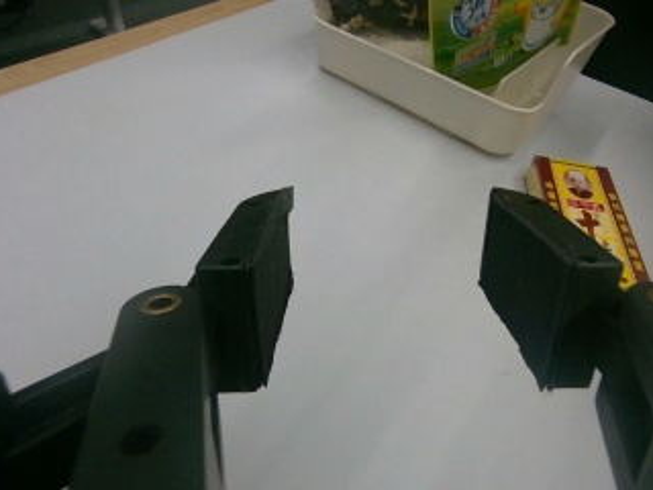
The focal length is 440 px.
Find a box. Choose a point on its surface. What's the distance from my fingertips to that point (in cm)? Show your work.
Where the fingertips would meet: pixel (378, 226), depth ≈ 10.8 cm
Box: pixel (574, 186), depth ≈ 32.5 cm
Forward = object depth - fingertip depth = 32.5 - 10.8 = 21.7 cm
Right of the fingertips ≈ 15.4 cm
Down from the fingertips ≈ -3.9 cm
Straight-line distance = √(forward² + right² + down²) = √(21.7² + 15.4² + (-3.9)²) = 26.9 cm
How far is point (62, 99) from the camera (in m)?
0.355
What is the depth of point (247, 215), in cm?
9.9
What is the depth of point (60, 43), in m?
1.648
